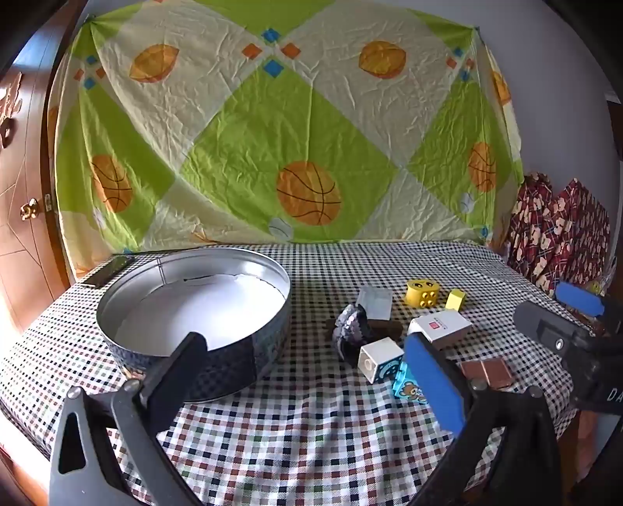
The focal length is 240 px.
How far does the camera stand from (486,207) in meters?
0.578

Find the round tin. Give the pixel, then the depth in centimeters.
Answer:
[249,350], 20.6 centimeters

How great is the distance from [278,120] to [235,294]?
1.240 feet

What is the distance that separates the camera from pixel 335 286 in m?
0.419

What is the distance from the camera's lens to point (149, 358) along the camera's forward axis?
6.37 inches

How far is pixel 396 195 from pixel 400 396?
50.5cm

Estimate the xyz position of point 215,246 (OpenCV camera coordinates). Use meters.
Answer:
(-0.230, -0.051, 0.581)

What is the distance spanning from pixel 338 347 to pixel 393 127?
52.4cm

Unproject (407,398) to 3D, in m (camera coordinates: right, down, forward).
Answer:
(0.106, 0.136, 0.201)

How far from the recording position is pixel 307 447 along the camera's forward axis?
0.160 m

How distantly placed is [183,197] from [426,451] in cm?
64.0

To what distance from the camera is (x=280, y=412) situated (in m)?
0.194

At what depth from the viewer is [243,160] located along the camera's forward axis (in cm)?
48.1

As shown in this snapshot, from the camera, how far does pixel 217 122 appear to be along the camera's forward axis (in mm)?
431

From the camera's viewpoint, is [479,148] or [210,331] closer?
[210,331]

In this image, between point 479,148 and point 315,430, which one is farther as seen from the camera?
point 479,148

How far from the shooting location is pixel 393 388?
209 mm

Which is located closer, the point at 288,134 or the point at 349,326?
the point at 349,326
